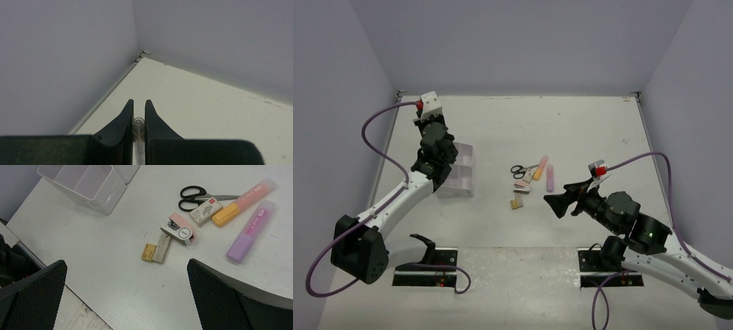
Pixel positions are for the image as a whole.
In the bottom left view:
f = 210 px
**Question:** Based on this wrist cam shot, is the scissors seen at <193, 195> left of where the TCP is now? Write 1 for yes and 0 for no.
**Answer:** 0

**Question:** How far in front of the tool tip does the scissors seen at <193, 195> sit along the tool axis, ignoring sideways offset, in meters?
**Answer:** That'd be 0.24 m.

